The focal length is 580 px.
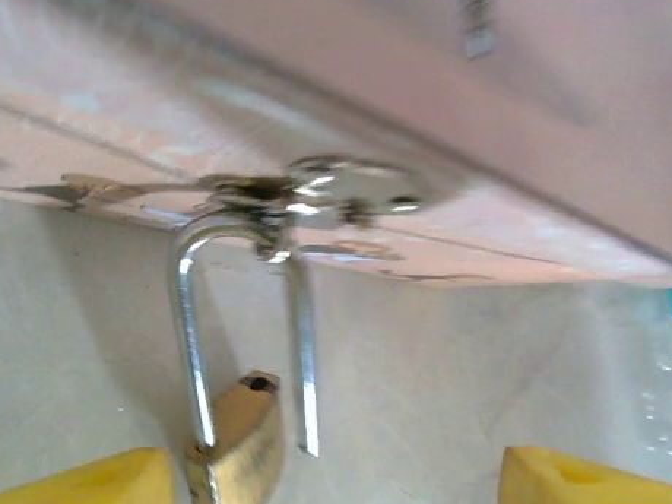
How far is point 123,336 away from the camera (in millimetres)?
129

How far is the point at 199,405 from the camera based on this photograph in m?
0.111

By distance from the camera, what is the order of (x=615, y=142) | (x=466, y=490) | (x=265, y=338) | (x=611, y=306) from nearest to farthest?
(x=615, y=142) → (x=265, y=338) → (x=466, y=490) → (x=611, y=306)

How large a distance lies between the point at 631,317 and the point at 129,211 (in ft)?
0.965

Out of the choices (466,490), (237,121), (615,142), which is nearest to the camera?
(237,121)

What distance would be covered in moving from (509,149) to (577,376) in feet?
0.727

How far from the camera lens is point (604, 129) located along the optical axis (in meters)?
0.106

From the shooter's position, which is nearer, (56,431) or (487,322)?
(56,431)

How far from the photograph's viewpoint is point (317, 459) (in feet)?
0.535

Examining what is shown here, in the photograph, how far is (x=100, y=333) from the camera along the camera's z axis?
126 millimetres

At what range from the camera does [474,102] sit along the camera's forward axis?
0.078 m

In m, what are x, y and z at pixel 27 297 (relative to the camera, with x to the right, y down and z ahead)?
(-0.063, 0.009, 0.116)

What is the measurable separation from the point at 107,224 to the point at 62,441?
1.88 inches

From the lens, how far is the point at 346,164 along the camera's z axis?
2.86 inches

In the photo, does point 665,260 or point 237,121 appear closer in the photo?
point 237,121

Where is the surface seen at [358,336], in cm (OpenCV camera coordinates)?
(0.7, 2.6, 17.8)

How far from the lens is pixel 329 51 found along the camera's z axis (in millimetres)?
61

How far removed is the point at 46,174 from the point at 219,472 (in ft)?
0.217

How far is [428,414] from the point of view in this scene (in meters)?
0.197

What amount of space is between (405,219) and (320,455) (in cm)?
9.7

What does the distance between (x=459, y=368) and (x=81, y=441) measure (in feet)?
0.442

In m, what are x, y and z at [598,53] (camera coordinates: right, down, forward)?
(0.049, -0.037, 0.107)
